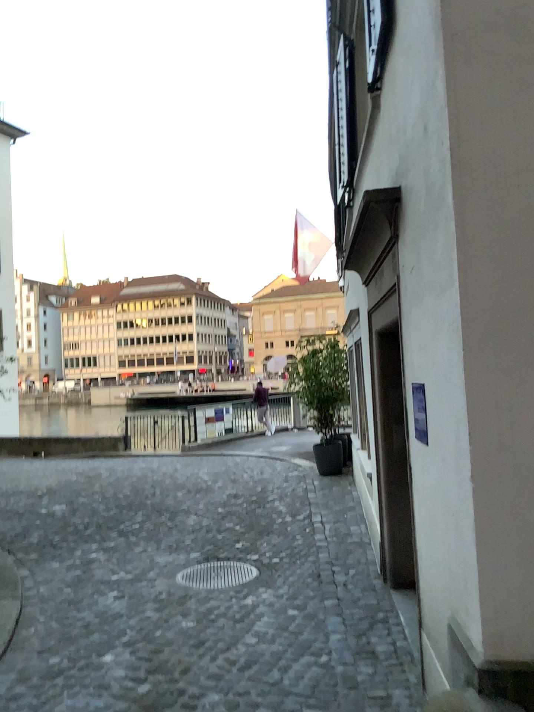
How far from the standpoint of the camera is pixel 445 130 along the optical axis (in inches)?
79.5

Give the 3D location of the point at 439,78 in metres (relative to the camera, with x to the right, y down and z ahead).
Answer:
(0.60, -0.93, 2.05)

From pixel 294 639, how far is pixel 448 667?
1.73 m

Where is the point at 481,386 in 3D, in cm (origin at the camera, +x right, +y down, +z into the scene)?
(72, 13, 198)

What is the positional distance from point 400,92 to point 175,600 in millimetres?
3667

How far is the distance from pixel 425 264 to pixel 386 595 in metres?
3.00

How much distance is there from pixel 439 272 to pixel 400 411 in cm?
229

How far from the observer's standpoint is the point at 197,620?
13.3 feet

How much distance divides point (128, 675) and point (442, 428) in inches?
93.5

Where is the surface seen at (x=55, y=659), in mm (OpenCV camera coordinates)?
(-1252, 1852, 3525)

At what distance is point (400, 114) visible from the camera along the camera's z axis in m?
2.86

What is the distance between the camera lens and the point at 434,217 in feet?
7.37

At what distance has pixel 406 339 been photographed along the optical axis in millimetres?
2988

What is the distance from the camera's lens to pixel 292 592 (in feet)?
14.8

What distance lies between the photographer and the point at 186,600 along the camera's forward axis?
4340mm

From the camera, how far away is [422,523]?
2.53 metres

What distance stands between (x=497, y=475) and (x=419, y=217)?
3.74 feet

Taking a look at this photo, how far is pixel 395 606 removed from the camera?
4.23 metres
